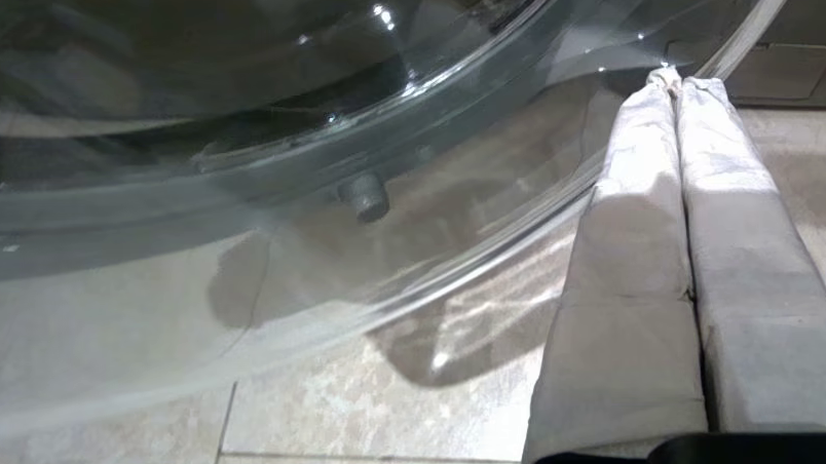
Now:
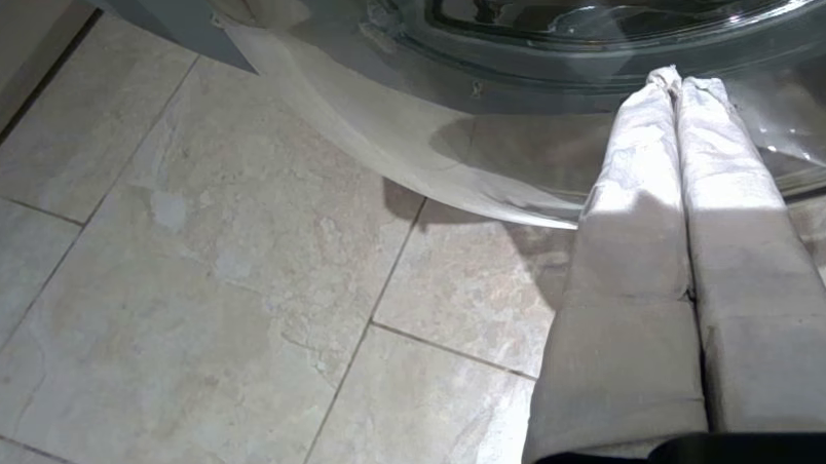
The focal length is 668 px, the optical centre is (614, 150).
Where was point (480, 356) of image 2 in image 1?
[346, 453]
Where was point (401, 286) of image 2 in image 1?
[246, 406]
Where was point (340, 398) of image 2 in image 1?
out of view
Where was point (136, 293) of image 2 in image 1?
out of view
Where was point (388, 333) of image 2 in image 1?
[242, 459]
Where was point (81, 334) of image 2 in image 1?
out of view
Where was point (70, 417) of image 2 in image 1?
out of view
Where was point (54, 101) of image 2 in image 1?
out of view
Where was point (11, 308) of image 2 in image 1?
out of view
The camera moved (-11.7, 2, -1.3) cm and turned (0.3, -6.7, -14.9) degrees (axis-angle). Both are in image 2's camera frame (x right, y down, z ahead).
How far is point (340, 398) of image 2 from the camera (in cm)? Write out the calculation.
In image 1: out of view, so can't triangulate
Depth ≈ 68.6 cm
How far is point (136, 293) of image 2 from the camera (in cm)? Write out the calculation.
In image 1: out of view, so can't triangulate
Depth ≈ 73.6 cm
